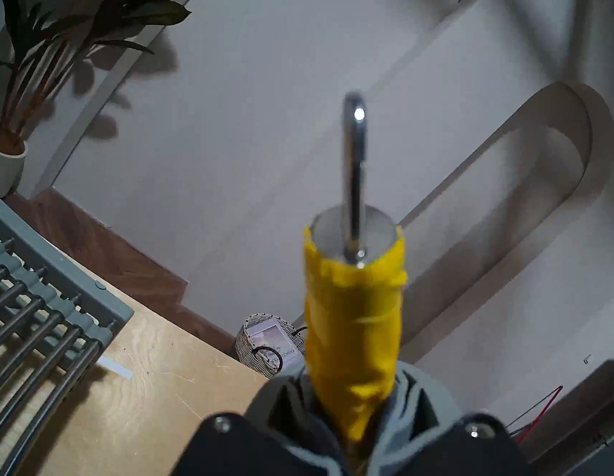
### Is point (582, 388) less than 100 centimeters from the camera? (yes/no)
no

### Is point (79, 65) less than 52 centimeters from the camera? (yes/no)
no

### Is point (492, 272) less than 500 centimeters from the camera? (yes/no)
yes

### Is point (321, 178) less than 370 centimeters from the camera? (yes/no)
yes

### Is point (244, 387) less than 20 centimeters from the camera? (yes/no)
no

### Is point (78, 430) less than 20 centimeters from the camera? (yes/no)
no

